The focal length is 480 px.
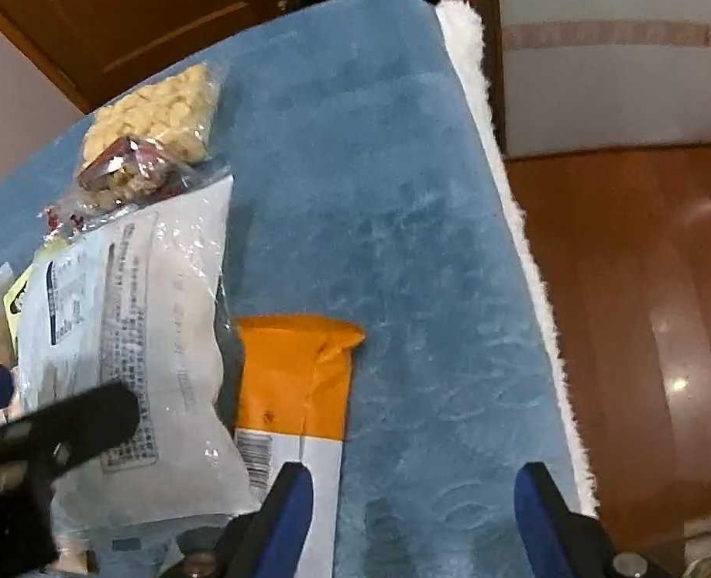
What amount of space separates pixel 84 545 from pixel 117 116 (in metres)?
0.231

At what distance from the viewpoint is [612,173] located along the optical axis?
874mm

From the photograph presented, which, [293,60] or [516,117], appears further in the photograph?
[516,117]

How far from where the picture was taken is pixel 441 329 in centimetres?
17.0

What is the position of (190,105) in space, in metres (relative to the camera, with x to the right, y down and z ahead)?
(-0.089, -0.099, 0.229)

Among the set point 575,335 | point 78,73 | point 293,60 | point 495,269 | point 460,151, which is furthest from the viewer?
point 78,73

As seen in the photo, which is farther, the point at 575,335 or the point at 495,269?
the point at 575,335

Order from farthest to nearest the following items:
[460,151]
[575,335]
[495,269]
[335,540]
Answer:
[575,335]
[460,151]
[495,269]
[335,540]

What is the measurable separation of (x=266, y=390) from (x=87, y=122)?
0.289 metres

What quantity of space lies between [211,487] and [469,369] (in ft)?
0.320

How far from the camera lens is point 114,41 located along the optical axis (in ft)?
3.918

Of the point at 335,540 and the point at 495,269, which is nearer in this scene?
the point at 335,540

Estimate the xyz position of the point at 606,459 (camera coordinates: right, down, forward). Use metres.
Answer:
(0.422, 0.281, 0.680)

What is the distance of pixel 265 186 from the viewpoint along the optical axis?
0.726ft

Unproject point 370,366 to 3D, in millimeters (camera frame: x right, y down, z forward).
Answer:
(5, 29, 173)

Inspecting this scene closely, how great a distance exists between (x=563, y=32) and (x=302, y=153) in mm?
635

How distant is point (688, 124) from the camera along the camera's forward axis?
77.8 cm

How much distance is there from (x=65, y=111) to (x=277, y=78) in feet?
5.034

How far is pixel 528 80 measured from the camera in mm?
733

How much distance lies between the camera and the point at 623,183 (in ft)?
2.821

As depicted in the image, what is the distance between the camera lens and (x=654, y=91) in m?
0.716

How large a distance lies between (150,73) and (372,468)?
1576 mm

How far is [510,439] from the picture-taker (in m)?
0.149
